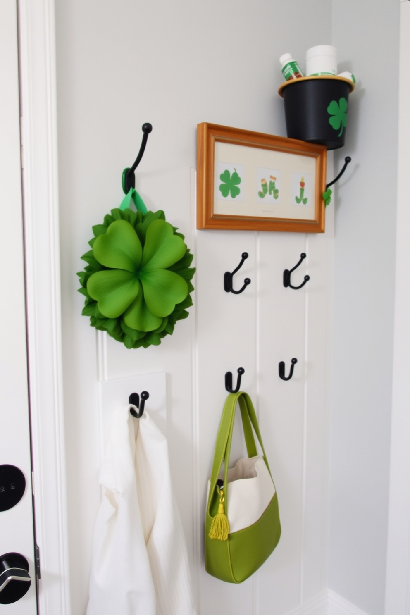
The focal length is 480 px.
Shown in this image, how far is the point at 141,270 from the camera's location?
870mm

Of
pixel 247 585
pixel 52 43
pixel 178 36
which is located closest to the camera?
pixel 52 43

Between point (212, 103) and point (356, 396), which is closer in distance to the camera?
point (212, 103)

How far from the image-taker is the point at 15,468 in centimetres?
81

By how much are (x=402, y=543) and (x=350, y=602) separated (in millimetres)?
324

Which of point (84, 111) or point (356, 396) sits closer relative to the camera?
point (84, 111)

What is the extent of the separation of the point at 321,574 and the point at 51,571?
843 mm

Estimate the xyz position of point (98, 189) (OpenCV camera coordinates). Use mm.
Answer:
(-194, -216, 883)

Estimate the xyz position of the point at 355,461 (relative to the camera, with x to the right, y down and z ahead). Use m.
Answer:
(0.40, 0.41, 1.29)

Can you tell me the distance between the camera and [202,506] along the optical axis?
1.08 metres

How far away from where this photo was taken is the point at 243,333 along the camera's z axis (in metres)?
1.13

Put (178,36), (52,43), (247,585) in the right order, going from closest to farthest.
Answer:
(52,43) → (178,36) → (247,585)

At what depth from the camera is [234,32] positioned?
106cm

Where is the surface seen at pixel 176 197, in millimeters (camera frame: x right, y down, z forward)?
(-58, -226, 992)

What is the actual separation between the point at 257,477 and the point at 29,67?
35.0 inches

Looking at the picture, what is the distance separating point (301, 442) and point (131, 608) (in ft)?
1.99

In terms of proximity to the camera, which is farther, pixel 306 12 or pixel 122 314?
pixel 306 12

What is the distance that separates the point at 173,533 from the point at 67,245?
0.57 m

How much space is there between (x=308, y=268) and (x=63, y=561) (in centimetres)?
86

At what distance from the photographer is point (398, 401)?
3.73 ft

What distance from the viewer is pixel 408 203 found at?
110 cm

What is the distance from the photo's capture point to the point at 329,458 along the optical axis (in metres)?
1.36

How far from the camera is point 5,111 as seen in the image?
2.48 ft
